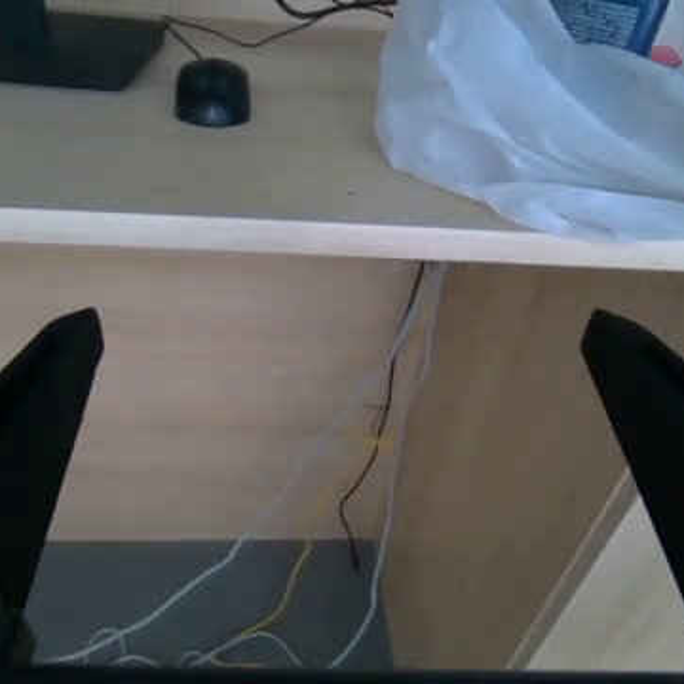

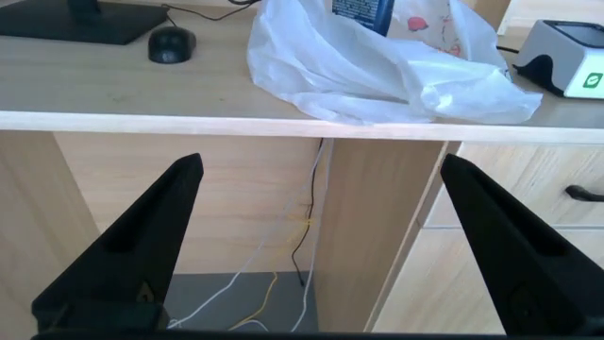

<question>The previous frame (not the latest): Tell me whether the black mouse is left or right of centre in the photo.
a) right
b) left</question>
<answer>b)</answer>
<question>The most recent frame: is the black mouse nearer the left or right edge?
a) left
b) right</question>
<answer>a)</answer>
